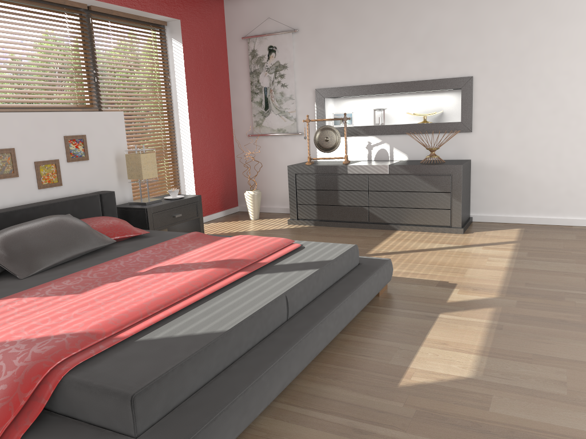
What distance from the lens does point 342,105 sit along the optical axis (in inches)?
220

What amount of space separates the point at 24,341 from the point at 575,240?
3922 millimetres

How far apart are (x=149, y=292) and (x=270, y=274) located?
2.01ft

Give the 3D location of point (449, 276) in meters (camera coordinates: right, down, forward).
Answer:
(1.02, 0.37, 3.30)

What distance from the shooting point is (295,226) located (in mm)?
5116

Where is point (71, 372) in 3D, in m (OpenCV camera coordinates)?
(-0.69, 0.48, 1.59)

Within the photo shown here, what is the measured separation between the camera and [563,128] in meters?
4.45

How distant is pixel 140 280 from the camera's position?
233cm

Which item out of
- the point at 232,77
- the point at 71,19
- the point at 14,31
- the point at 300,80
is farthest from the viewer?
the point at 232,77

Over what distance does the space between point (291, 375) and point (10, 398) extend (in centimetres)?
95

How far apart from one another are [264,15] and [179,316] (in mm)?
4392

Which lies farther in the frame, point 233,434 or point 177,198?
point 177,198

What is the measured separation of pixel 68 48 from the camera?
164 inches

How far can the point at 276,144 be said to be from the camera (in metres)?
5.78

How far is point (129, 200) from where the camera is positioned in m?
4.47

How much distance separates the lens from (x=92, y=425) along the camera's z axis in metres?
1.51

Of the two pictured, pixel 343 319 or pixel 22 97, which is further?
pixel 22 97

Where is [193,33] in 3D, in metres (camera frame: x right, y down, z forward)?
(-1.04, -1.94, 5.29)

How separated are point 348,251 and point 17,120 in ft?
8.09

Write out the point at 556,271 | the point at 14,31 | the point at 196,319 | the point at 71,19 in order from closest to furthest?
1. the point at 196,319
2. the point at 556,271
3. the point at 14,31
4. the point at 71,19

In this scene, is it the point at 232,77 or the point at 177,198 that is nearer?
the point at 177,198

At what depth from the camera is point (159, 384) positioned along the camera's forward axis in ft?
4.99

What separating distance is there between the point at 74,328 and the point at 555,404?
1744 millimetres
